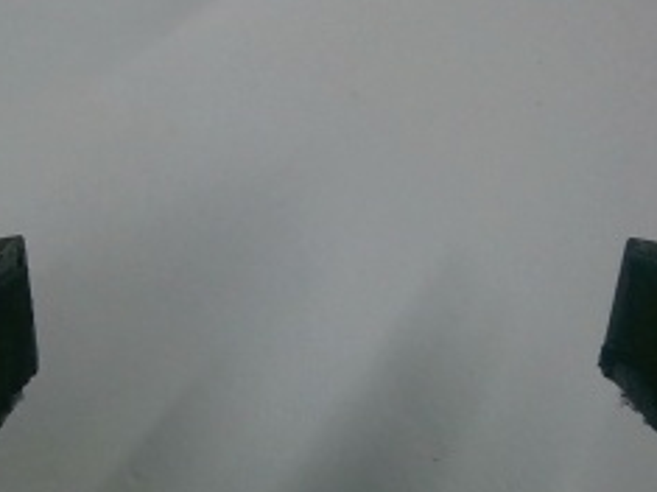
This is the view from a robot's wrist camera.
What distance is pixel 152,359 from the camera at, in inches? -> 5.3 in
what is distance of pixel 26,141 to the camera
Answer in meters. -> 0.161 m
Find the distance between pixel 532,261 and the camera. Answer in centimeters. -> 17.0 cm
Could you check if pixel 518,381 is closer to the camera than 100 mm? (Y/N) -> N
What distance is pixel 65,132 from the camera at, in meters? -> 0.165 m
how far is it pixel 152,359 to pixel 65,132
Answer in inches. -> 2.9 in
